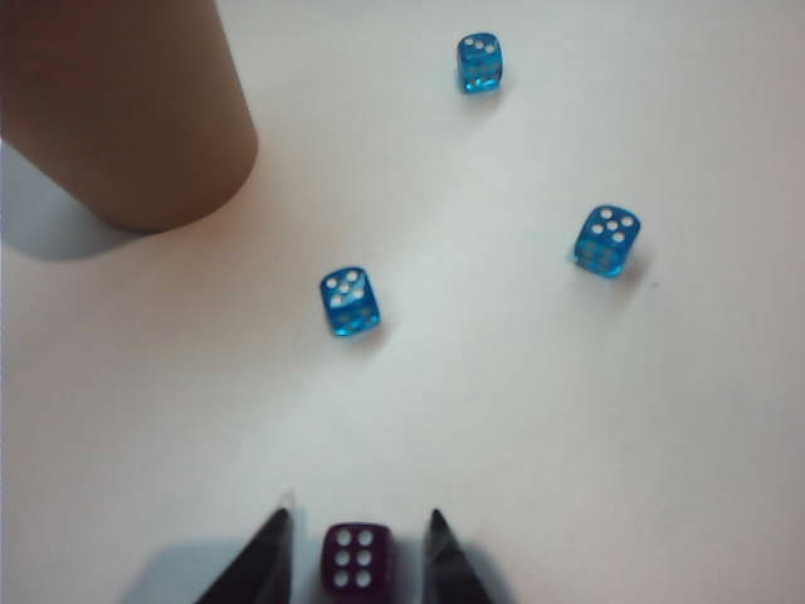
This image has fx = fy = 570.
<question>Give the straight-line distance between the tiny purple die and the tool tip. Use meters.</question>
<answer>I estimate 0.013 m.</answer>
<question>you're the gripper. is the blue dice at column 610, row 229 less than 0.2 m from your fingertips? True or false?</question>
<answer>true</answer>
